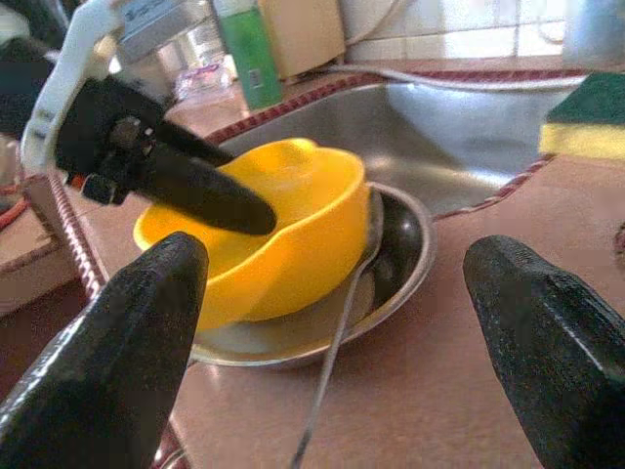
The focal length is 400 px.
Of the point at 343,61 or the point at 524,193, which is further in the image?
the point at 343,61

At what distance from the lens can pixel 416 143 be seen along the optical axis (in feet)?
1.960

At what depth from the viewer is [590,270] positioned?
176 mm

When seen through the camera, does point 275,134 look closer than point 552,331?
No

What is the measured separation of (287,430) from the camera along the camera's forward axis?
147 mm

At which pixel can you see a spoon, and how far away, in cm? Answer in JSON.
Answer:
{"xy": [344, 317], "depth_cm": 17.0}

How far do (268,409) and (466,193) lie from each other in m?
0.456

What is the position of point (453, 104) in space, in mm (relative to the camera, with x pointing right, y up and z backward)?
(185, 163, -512)

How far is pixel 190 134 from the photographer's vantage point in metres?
0.223

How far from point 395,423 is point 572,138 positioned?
0.748 ft

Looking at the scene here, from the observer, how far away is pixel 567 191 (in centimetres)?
23.2

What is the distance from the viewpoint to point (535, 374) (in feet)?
0.234

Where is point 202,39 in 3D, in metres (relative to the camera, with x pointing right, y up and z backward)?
(-0.233, 0.405, -0.842)

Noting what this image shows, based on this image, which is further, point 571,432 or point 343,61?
point 343,61

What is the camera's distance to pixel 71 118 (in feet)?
0.544

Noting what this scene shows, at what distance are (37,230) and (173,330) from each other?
81.7 centimetres

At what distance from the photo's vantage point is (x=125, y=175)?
0.584 feet

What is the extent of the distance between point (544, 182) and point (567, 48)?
0.859ft
